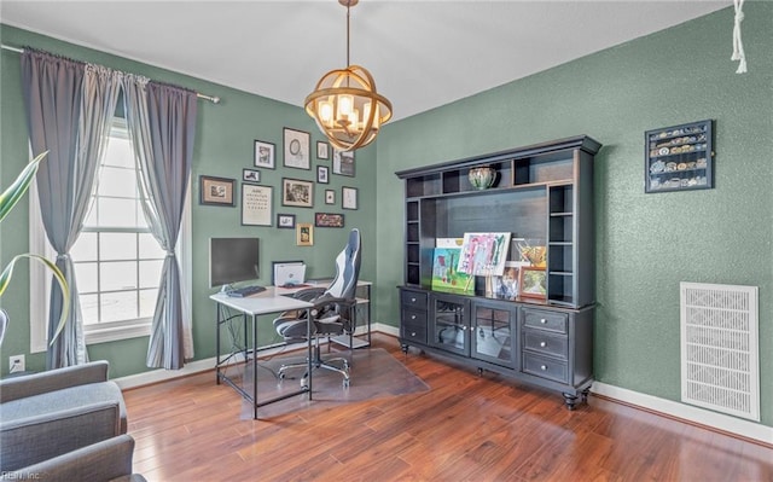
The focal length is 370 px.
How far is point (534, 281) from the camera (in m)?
3.254
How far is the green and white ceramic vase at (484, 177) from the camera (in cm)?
343.8
